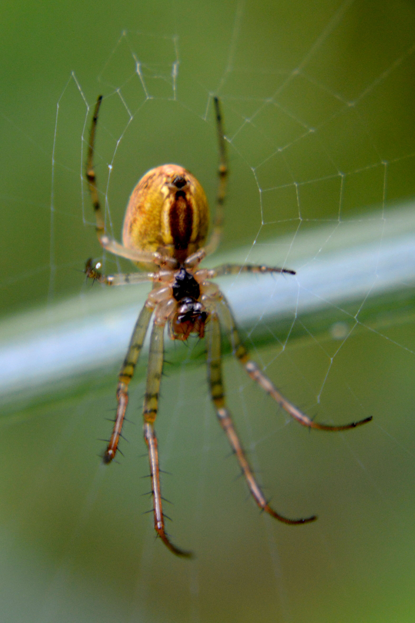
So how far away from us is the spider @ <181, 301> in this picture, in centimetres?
around 3.3 cm

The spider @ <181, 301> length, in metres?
around 0.025 m

